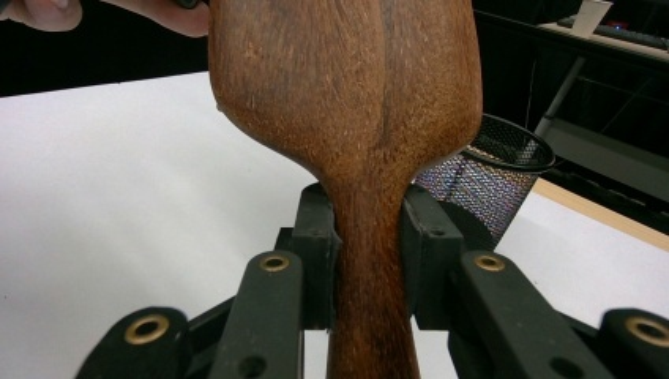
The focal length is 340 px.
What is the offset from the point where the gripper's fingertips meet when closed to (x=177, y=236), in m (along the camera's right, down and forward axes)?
(-0.123, 0.028, 0.138)

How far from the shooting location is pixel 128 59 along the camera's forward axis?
0.784 meters

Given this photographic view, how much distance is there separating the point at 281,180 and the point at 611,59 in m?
1.002

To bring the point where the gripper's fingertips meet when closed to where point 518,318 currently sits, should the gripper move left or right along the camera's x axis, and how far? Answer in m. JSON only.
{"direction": "right", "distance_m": 0.020}

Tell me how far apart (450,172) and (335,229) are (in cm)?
17.1

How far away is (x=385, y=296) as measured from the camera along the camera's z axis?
0.081 meters

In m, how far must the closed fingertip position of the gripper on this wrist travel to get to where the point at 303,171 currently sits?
0.240

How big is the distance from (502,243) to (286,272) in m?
0.289

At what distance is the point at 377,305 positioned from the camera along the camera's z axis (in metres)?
0.080

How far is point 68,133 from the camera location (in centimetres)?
33.1

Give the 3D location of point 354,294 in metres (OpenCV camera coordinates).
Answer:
(0.005, 0.025, 0.081)

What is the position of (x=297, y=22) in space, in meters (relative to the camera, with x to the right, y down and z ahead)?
(-0.009, -0.041, 0.084)

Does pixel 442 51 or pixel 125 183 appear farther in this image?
pixel 125 183

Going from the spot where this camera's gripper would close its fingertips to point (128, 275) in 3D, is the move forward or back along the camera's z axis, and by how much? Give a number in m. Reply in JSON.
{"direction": "forward", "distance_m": 0.105}

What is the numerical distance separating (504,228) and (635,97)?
5.380 feet

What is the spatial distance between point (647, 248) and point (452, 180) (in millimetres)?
251

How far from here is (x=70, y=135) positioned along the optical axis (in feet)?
1.081

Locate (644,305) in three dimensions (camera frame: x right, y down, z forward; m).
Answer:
(0.245, 0.092, 0.269)

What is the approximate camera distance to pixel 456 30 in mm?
86

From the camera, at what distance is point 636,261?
314 millimetres

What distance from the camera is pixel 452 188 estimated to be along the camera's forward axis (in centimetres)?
23.8

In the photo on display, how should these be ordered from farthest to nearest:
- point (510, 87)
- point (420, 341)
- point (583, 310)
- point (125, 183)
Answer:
1. point (510, 87)
2. point (125, 183)
3. point (583, 310)
4. point (420, 341)

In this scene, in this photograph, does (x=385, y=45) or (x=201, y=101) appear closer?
(x=385, y=45)

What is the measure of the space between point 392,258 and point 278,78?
0.172 ft

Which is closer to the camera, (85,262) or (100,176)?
(85,262)

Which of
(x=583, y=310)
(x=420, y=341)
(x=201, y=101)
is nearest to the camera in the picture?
(x=420, y=341)

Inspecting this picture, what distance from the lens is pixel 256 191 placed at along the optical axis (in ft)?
1.008
